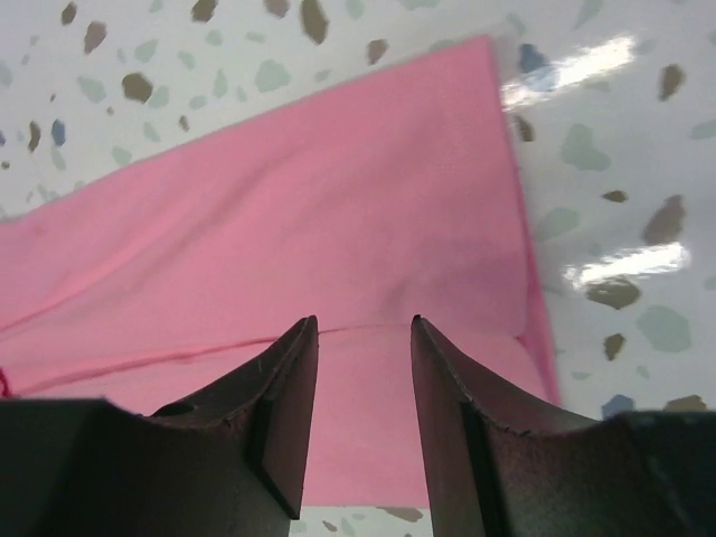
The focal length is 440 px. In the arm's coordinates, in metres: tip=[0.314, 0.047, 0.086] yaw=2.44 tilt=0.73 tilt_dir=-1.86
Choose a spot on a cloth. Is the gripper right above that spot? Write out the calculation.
Cloth: at (336, 224)
Where the gripper would land: (416, 279)
Gap right in the image ~ -0.043 m
Gap up in the image ~ 0.026 m
Image right, in the arm's axes = (cos(yaw), sin(yaw)) = (cos(2.44), sin(2.44)) = (-0.764, 0.645)
Image up, in the arm's axes = (-sin(yaw), cos(yaw)) = (-0.645, -0.764)
Move = gap right * image right + gap up * image up = -0.043 * (-0.764, 0.645) + 0.026 * (-0.645, -0.764) = (0.016, -0.048) m
Goal = tip + move = (0.314, 0.047) + (0.016, -0.048) = (0.330, -0.001) m
Length of the move = sqrt(0.016**2 + (-0.048)**2) = 0.051 m
Lined up (within 0.02 m)? 0.051 >= 0.02, so no
